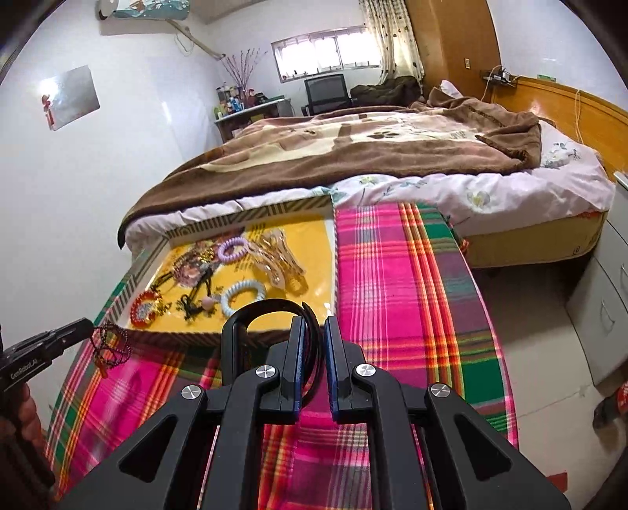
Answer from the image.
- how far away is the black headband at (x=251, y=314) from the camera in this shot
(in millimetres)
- about 134 millimetres
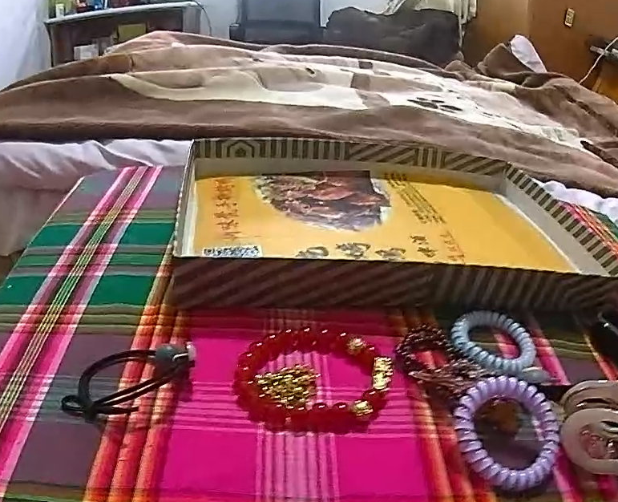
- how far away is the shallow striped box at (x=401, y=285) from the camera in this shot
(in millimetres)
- about 284 millimetres
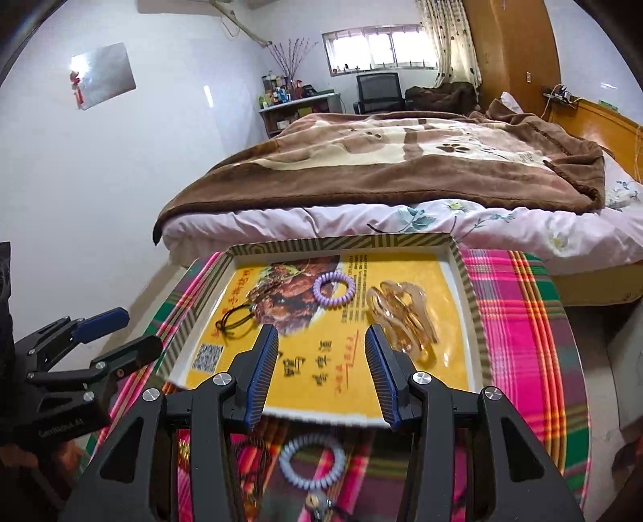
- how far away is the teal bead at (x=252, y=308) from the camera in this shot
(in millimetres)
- about 303 millimetres
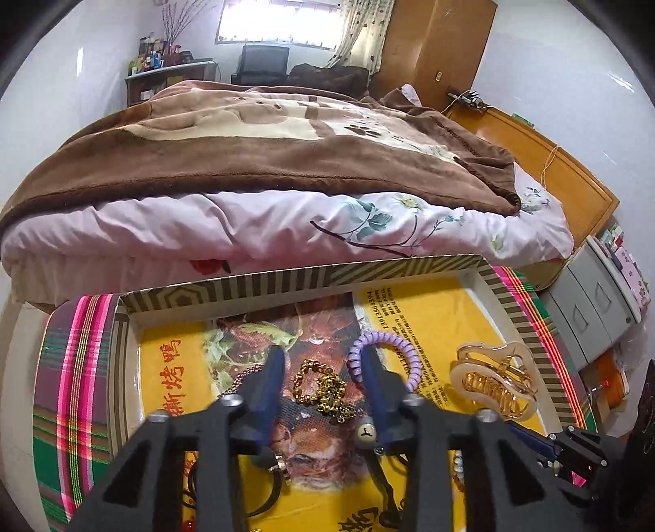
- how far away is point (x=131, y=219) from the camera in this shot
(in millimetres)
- about 277 millimetres
